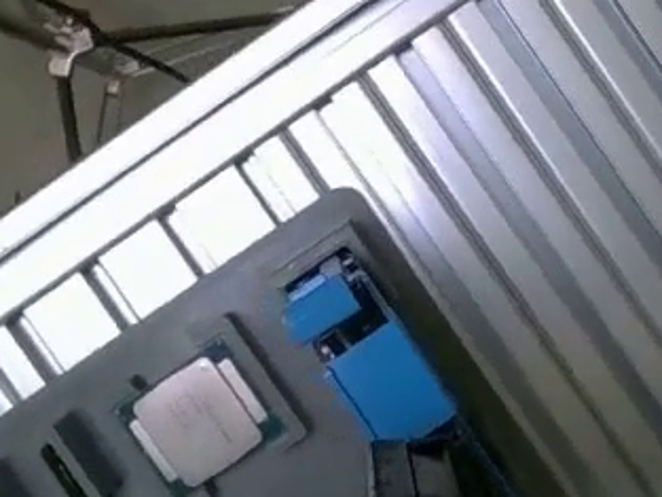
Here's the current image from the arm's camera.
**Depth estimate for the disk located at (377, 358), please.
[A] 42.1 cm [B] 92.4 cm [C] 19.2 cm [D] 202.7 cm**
C

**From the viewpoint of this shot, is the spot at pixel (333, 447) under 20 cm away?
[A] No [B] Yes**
A

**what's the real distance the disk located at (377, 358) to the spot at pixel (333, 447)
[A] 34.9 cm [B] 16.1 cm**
B

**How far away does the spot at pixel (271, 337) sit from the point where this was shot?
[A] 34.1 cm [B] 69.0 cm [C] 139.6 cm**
A

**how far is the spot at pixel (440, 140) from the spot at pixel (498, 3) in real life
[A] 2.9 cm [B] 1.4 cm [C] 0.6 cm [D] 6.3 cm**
D

